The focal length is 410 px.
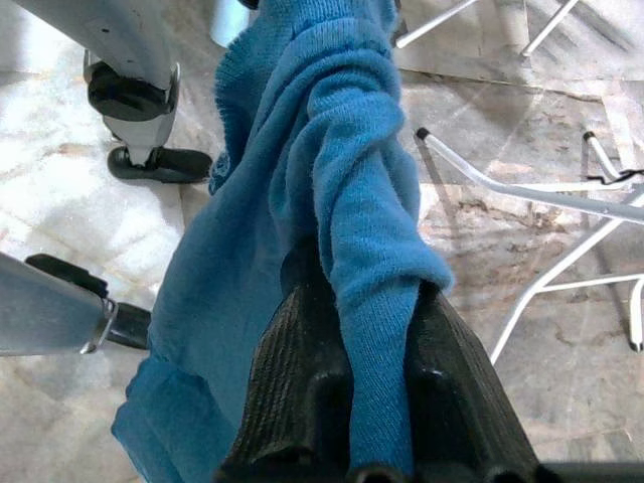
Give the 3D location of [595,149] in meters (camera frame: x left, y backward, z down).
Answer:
(-0.751, -1.119, -0.241)

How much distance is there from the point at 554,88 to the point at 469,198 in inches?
18.78

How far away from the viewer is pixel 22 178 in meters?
0.740

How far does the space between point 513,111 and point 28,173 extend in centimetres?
112.7

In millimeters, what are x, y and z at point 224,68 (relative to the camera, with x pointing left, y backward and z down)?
(27, -117, -48)

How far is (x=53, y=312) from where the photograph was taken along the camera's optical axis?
0.347 m

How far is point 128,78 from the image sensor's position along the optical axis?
1.410 feet

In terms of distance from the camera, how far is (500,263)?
983 millimetres

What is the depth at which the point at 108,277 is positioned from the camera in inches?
28.89

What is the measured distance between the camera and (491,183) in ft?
2.851

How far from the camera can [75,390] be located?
682 millimetres

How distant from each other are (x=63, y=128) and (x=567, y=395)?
1.223m

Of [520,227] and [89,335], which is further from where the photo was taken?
[520,227]

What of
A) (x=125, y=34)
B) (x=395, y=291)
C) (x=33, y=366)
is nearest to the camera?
(x=395, y=291)

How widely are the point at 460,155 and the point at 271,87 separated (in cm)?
100.2

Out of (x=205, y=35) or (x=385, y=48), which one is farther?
(x=205, y=35)

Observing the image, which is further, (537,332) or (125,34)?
(537,332)

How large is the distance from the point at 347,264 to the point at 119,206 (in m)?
0.799

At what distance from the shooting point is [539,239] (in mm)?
1029

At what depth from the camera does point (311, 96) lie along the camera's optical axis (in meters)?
0.085

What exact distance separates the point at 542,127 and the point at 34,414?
1296 mm

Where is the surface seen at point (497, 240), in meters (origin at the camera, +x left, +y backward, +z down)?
(-0.428, -0.994, 0.009)

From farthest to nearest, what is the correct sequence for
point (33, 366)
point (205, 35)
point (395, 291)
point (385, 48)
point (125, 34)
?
point (205, 35)
point (33, 366)
point (125, 34)
point (385, 48)
point (395, 291)
